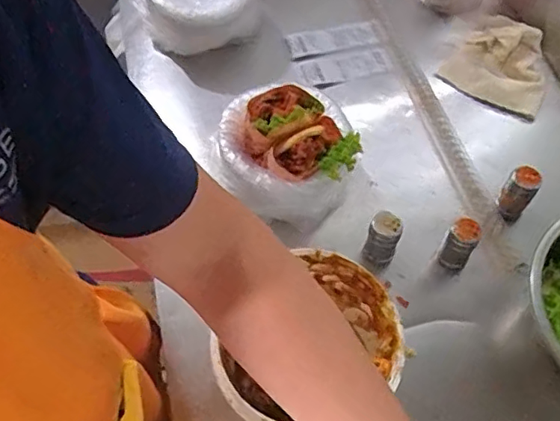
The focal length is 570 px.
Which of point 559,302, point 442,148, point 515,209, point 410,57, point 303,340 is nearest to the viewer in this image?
point 303,340

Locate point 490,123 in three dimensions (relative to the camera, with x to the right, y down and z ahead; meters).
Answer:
(0.338, -0.140, 0.909)

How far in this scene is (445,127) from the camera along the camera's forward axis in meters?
0.887

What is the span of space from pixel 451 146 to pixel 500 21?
273 mm

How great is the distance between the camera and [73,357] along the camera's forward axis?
1.215ft

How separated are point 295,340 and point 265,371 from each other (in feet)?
0.118

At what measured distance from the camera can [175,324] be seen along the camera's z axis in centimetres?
73.5

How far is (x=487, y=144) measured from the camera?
2.948 ft

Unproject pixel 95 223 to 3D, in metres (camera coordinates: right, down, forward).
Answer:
(-0.111, 0.008, 0.344)

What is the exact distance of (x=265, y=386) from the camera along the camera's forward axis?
0.409 metres

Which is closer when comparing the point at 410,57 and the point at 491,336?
the point at 491,336

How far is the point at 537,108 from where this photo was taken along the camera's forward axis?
34.86 inches

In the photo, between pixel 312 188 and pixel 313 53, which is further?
pixel 313 53

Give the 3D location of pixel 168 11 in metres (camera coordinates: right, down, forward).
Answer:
(-0.174, -0.310, 0.889)

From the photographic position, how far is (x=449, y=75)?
0.957 metres

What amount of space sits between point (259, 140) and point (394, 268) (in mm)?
248

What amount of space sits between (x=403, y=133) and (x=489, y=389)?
396mm

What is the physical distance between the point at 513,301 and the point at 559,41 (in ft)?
1.780

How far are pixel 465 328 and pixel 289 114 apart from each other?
35.8 centimetres

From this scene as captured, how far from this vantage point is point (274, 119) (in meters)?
0.724

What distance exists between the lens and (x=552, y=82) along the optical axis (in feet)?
3.012

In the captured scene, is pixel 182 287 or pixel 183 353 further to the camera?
pixel 183 353

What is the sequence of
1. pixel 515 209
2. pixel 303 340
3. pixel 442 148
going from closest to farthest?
1. pixel 303 340
2. pixel 515 209
3. pixel 442 148
